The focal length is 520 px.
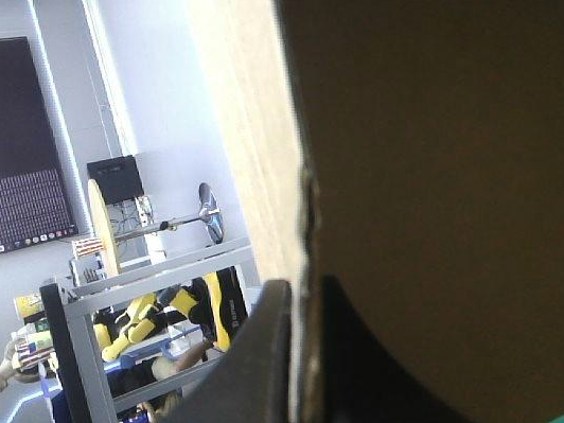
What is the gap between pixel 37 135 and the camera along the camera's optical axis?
14.876ft

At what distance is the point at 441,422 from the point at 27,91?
200.02 inches

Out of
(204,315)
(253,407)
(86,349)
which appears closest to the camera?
(253,407)

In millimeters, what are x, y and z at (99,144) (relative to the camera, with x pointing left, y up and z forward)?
(1605, 592, 4657)

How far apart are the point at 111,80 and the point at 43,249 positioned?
1566 mm

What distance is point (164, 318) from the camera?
4.097m

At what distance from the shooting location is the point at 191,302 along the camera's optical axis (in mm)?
3839

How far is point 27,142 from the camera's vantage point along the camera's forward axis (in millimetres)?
4506

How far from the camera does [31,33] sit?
4.560 metres

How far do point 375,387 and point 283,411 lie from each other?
1.4cm

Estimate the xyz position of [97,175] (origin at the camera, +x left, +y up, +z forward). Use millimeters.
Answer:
(1564, 310, 4506)

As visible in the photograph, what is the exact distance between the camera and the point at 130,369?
13.215 ft

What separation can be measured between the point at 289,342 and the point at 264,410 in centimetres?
2.2

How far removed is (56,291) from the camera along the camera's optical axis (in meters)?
2.129

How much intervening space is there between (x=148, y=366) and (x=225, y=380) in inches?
168.52

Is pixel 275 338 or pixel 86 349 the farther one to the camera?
pixel 86 349

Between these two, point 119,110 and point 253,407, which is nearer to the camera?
point 253,407

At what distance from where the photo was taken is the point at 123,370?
13.181ft

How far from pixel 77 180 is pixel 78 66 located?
1.019 m

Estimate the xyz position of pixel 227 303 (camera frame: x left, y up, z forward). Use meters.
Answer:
(0.346, -0.586, 3.406)

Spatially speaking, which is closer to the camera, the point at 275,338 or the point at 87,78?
the point at 275,338

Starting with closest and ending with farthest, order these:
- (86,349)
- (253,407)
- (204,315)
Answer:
(253,407)
(86,349)
(204,315)

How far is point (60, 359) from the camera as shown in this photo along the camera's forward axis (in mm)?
2116
